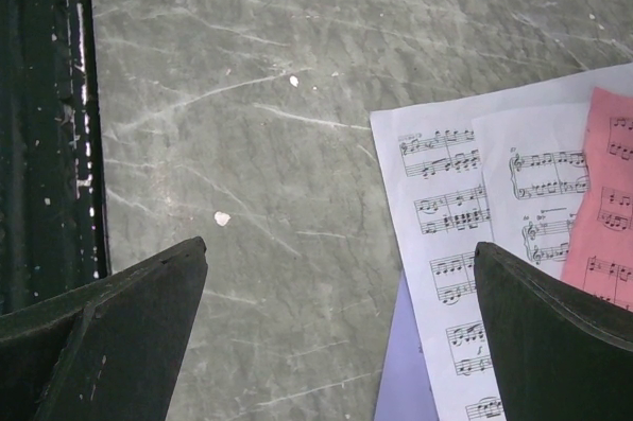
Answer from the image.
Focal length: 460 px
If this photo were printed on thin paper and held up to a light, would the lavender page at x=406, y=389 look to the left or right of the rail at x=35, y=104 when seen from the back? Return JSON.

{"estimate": "left"}

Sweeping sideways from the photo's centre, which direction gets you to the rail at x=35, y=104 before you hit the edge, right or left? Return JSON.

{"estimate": "left"}

